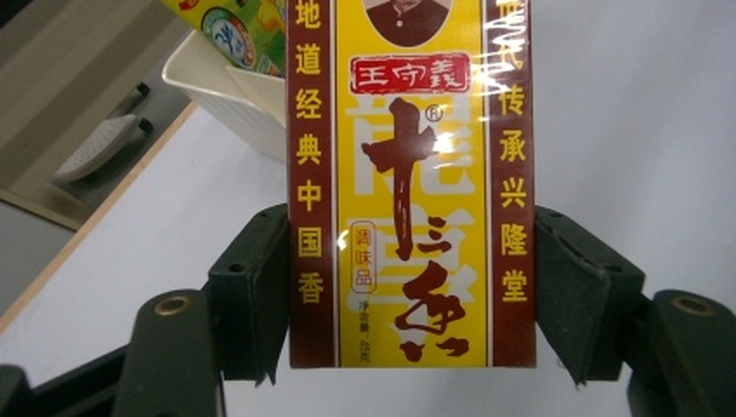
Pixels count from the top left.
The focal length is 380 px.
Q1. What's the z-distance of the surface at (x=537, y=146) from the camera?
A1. It's about 22.5 cm away.

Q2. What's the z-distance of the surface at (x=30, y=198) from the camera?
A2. It's about 111.2 cm away.

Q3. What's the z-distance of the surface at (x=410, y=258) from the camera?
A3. It's about 8.1 cm away.

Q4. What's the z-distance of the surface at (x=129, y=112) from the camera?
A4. It's about 182.8 cm away.

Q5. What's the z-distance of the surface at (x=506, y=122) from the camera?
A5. It's about 8.0 cm away.

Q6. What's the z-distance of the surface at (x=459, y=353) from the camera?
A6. It's about 8.1 cm away.

